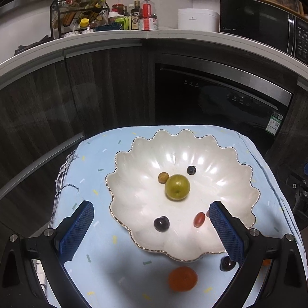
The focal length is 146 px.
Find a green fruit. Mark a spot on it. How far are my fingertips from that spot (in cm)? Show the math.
Where the fingertips would meet: at (150, 199), depth ≈ 13.1 cm
Green fruit: at (177, 187), depth ≈ 25.5 cm
Ahead = object depth − fingertip depth = 25.5 − 13.1 = 12.4 cm
Right of the fingertips ≈ 4.9 cm
Down from the fingertips ≈ 1.2 cm
Straight-line distance = √(ahead² + right² + down²) = √(12.4² + 4.9² + 1.2²) = 13.4 cm
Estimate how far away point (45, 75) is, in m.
0.305
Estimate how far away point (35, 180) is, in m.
0.450
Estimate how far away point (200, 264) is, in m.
0.190
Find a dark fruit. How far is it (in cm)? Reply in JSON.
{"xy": [226, 264], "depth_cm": 16.9}
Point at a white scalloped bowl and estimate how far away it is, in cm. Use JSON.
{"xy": [231, 163], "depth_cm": 28.8}
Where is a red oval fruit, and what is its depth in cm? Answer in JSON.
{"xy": [199, 219], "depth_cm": 23.2}
